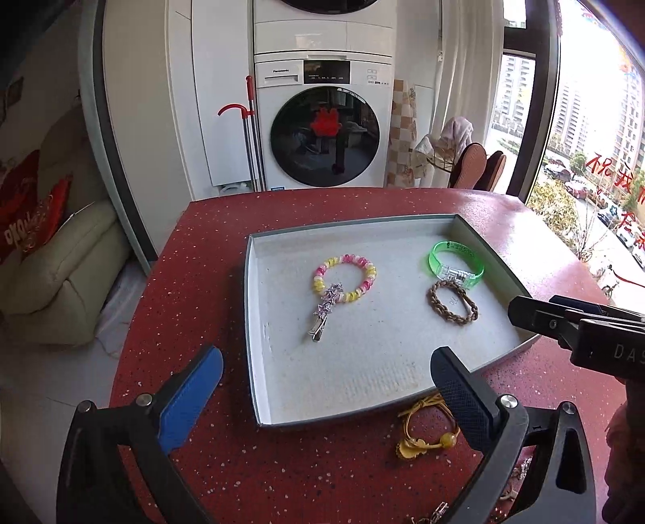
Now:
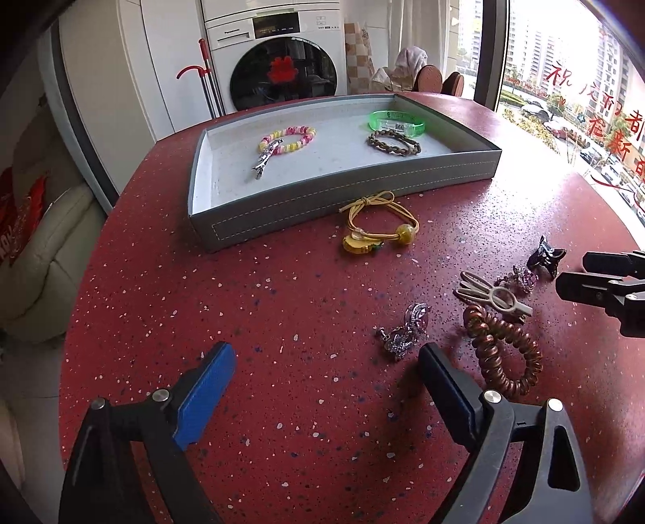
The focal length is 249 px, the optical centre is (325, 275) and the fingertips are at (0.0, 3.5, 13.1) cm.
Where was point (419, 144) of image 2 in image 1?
[476, 305]
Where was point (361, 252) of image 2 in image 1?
[410, 459]
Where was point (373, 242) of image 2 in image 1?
[421, 451]
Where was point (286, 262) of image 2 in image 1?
[345, 459]
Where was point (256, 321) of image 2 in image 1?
[317, 507]
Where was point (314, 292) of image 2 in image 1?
[367, 489]
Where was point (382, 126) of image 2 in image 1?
[444, 273]
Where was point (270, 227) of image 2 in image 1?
[332, 424]
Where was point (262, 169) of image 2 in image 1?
[321, 331]
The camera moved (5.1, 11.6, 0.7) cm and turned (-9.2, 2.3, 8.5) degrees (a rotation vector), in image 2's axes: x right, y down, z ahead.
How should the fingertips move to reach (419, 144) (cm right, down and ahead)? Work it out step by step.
In image 1: (476, 305)
Lens distortion: too large to triangulate
Depth ≈ 22.7 cm
Right of the camera ≈ 10.1 cm
Down from the camera ≈ -14.1 cm
From the fingertips = (right, down, depth) − fingertips = (10.1, -14.1, 22.7) − (0.0, 3.5, 13.1) = (10.1, -17.6, 9.6) cm
Would the fingertips close on that exact spot? no
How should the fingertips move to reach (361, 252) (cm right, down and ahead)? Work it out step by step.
In image 1: (410, 459)
Lens distortion: too large to triangulate
Depth ≈ 15.4 cm
Right of the camera = (x − centre x) × depth / focal length = (361 − 325) × 15.4 / 249 = 2.2 cm
Down from the camera = (y − centre y) × depth / focal length = (252 − 275) × 15.4 / 249 = -1.4 cm
From the fingertips = (right, down, depth) − fingertips = (2.2, -1.4, 15.4) − (0.0, 3.5, 13.1) = (2.2, -4.9, 2.3) cm
Would the fingertips close on that exact spot? no
